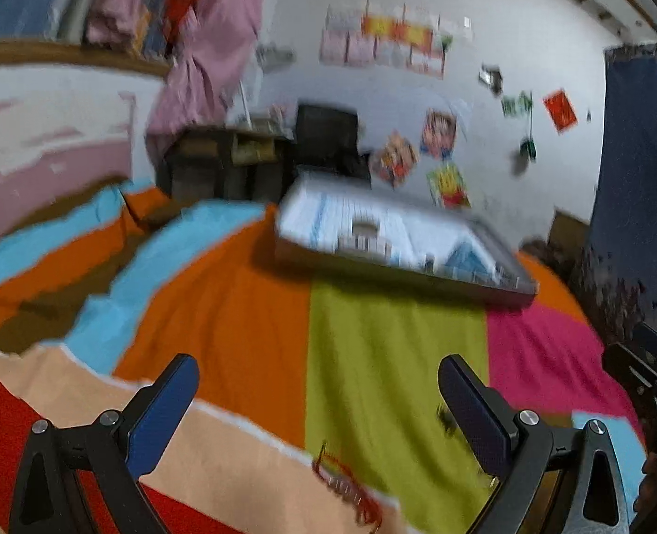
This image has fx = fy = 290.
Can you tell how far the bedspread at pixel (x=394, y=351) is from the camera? About 26.9 centimetres.
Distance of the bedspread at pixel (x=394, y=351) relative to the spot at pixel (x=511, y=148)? About 231.4 centimetres.
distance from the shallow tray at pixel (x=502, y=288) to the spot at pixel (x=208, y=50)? About 161.2 centimetres.
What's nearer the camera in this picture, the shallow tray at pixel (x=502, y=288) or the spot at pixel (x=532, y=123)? The shallow tray at pixel (x=502, y=288).
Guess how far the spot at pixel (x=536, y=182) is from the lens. About 186.3 centimetres.
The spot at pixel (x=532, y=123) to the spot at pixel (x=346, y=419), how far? About 256.6 centimetres.
